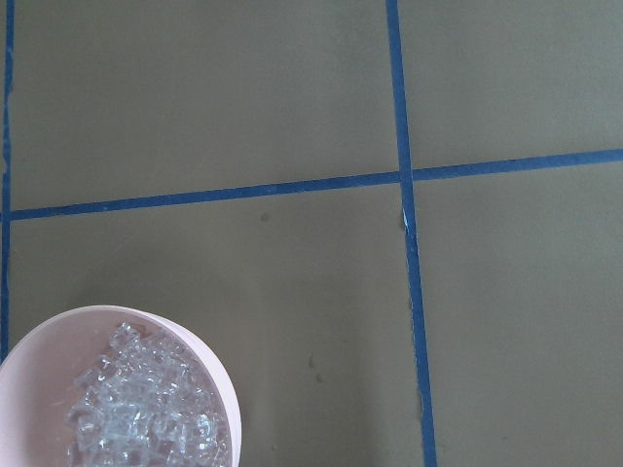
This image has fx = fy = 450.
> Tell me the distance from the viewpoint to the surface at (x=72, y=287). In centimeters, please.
Around 44.3 cm
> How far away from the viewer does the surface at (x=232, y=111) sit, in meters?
Around 0.430 m
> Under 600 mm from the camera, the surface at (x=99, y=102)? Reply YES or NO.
YES
